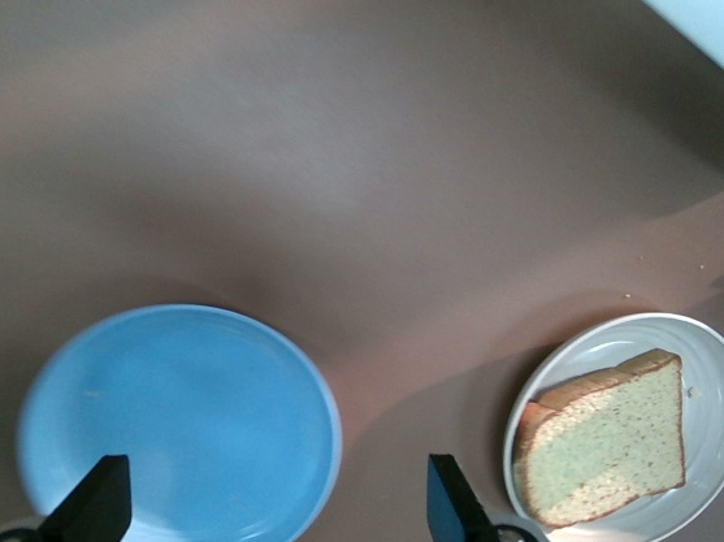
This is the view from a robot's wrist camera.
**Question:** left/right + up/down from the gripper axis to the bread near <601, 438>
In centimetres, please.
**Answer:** 22.1 to the right and 7.5 down

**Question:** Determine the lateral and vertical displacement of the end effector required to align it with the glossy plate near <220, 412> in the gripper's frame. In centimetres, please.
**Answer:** 5.3 to the left and 4.8 down

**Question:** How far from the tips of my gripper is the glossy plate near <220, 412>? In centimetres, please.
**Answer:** 19.0

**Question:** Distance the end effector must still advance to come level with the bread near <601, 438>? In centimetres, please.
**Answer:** 19.6

